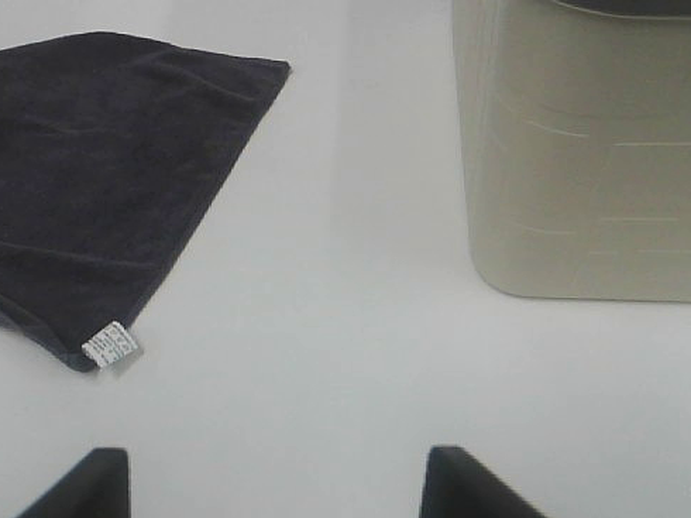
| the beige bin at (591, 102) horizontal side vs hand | right |
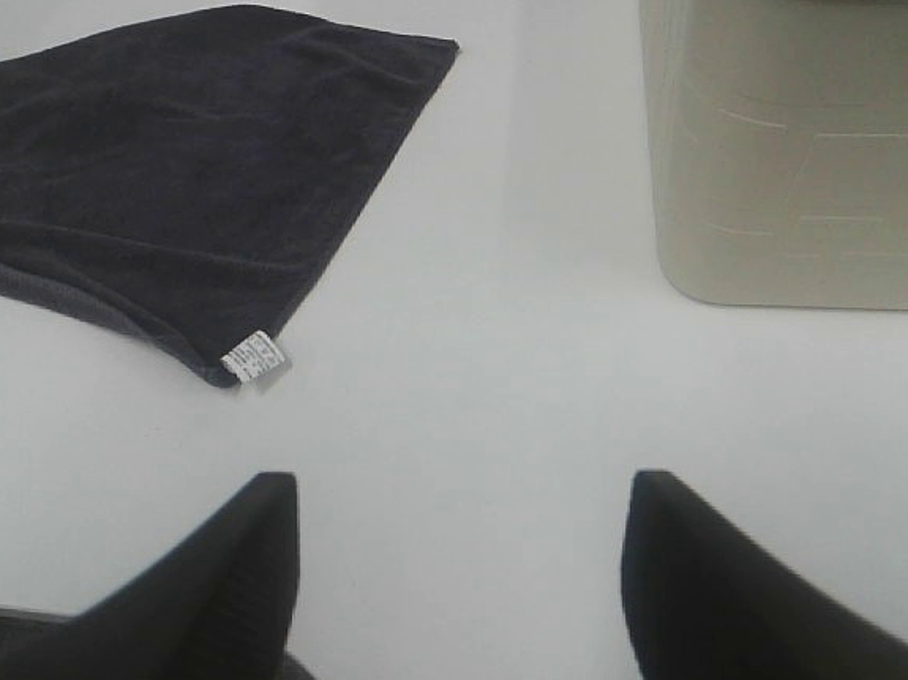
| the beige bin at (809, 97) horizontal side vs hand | right |
